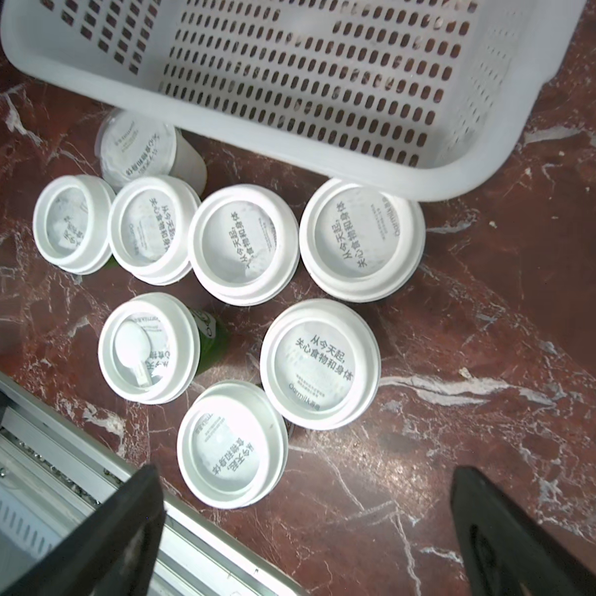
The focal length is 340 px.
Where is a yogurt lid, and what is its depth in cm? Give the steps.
Location: (360, 226)
Opposite edges: (300, 225), (418, 263)
Span in the image = sqrt((418 - 300)^2 + (263 - 225)^2) = 124 px
Physical span ≈ 6.9 cm
Depth = focal length * physical span / span in the image = 340 * 6.9 / 124 = 18.9 cm
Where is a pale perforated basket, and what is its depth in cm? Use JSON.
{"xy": [387, 94], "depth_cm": 25.7}
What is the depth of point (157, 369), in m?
0.237
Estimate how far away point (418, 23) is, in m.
0.253
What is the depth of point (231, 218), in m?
0.216
